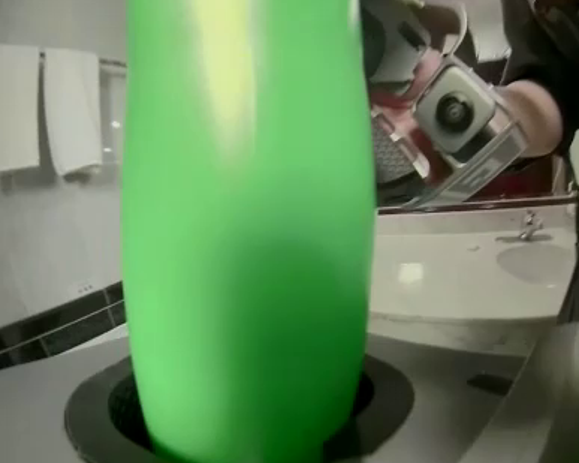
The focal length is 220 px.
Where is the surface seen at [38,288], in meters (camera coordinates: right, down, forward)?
(-0.665, 0.185, 0.376)

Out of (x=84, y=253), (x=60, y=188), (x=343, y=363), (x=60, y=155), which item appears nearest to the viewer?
(x=343, y=363)

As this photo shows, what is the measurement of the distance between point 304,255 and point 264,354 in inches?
0.93

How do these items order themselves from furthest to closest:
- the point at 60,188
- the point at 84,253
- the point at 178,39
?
the point at 84,253, the point at 60,188, the point at 178,39

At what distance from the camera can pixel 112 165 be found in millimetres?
567

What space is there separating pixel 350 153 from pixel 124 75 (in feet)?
3.12

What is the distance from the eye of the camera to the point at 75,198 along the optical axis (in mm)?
467

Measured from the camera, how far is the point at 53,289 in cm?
41.4

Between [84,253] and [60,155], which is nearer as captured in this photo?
[60,155]

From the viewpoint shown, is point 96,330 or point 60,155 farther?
point 96,330

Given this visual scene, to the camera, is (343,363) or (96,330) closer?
(343,363)

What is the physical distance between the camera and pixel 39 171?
0.36 meters

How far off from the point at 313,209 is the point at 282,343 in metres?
0.03

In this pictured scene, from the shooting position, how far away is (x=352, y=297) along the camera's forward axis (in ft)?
0.19

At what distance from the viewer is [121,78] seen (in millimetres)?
551

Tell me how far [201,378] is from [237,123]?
57 millimetres

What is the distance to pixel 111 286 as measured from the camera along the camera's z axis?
0.58 metres

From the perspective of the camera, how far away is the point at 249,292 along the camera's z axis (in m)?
0.04

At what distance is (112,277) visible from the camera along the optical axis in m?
0.59

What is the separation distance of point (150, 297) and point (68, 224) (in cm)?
72.0

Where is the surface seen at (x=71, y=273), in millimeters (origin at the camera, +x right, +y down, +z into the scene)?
(-620, 145, 464)

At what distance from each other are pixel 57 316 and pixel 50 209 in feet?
1.05

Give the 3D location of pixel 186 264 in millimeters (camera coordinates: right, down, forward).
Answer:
(-21, 7, 42)
